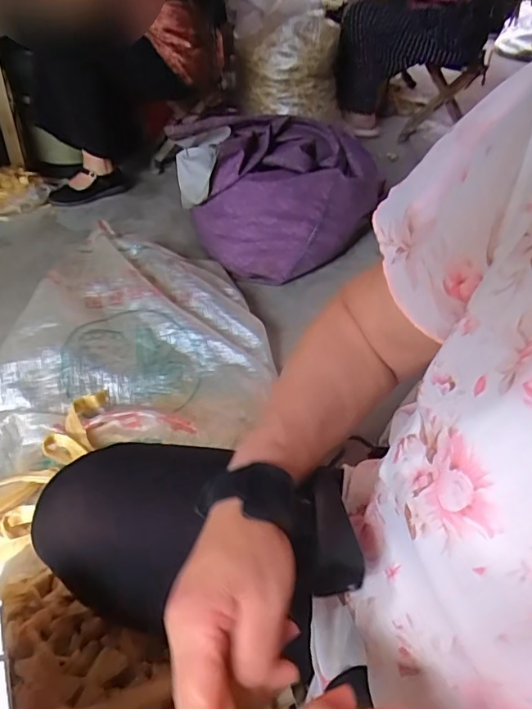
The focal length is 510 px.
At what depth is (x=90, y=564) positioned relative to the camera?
406 mm

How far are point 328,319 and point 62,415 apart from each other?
616mm

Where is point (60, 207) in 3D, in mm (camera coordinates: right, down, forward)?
(-597, -427, 1477)

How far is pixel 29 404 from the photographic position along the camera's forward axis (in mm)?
875

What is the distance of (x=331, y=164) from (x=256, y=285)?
43.8 centimetres

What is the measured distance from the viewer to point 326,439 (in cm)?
35.8

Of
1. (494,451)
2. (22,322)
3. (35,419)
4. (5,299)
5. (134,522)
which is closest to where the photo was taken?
(494,451)

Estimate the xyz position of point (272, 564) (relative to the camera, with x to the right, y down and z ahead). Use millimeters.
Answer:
(3, 109, 263)

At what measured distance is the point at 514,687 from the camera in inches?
8.16

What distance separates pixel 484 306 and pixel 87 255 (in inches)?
39.73

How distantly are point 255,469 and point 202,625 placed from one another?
87mm

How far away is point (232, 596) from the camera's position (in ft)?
0.818

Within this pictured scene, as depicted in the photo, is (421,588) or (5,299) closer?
(421,588)

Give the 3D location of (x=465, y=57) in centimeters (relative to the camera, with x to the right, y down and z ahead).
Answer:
(82.5, -122.9, 210.1)

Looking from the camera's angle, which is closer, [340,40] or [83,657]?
[83,657]

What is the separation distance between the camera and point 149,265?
109.0 cm

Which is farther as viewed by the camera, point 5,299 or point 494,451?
point 5,299

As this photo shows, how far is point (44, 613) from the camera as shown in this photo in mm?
466

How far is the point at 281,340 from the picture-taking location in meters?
1.118

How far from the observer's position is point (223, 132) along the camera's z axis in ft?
4.541

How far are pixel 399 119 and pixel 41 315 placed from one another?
6.715 feet

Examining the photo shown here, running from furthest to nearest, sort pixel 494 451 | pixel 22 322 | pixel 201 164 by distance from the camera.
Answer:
pixel 201 164 > pixel 22 322 > pixel 494 451

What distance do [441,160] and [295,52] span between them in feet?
5.590
